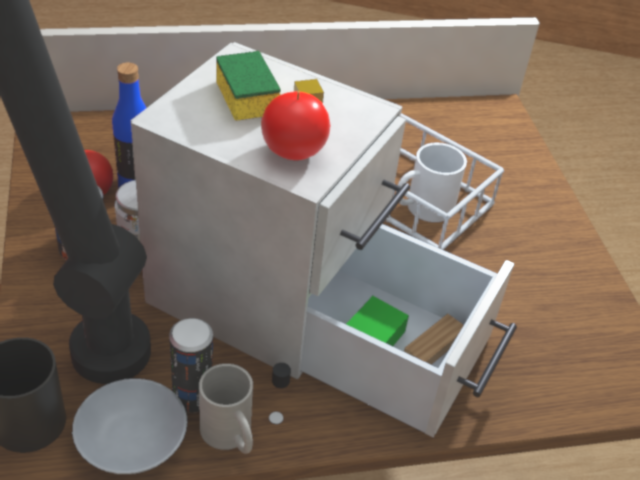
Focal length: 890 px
What is the depth value of the block at x=435, y=340? Round it.
126 cm
Seen from the camera, which is farther off, the cap at x=281, y=375 or the mug at x=433, y=182?
the mug
distance camera the can at x=190, y=360
Round it.
109 cm
How far from the mug at x=433, y=182 is the block at x=435, y=340? Round it.
29 cm
Can you tell how far the spot at x=246, y=382 is from the camera? Round it.
112 cm
How much further from the lens than the spot at x=240, y=101 is the spot at x=386, y=313? Round it.
18 cm
What is the distance between the camera and the spot at x=380, y=151? Round it.
111 cm
At what distance from the camera does the spot at x=430, y=264 appear? Round it.
127 cm
